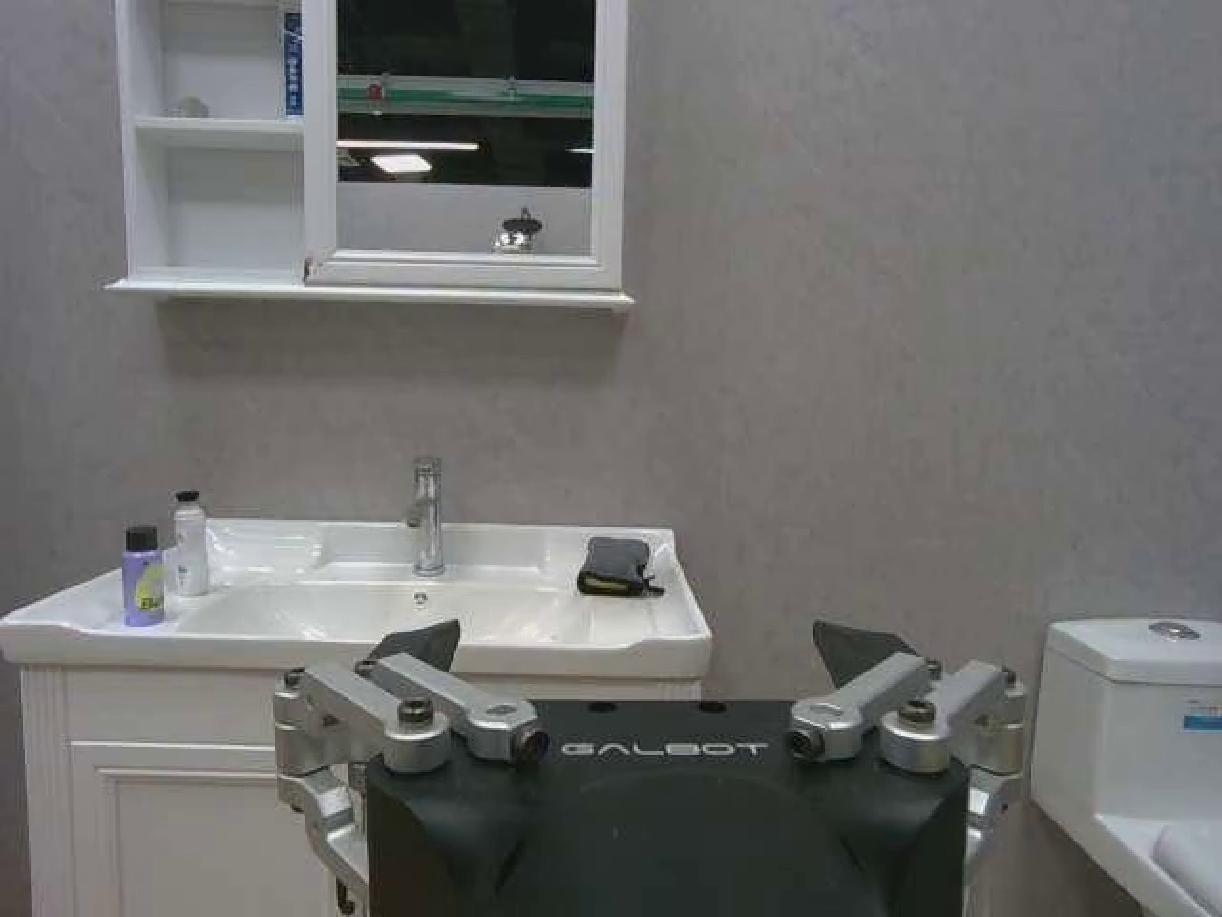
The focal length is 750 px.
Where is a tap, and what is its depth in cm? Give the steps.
Position in the image: (426, 507)
Edges: (421, 457), (426, 575)
Size in the image = √((426 − 421)² + (575 − 457)²) = 118 px
Real size ≈ 19.5 cm
Depth = focal length × real size ÷ size in the image = 750 × 19.5 ÷ 118 = 123.9 cm
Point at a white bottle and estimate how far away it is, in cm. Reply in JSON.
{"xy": [188, 514], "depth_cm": 102.8}
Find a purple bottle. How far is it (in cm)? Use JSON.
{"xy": [142, 558], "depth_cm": 91.5}
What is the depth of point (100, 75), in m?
1.182
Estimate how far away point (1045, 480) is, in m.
1.286
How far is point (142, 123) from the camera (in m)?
1.103
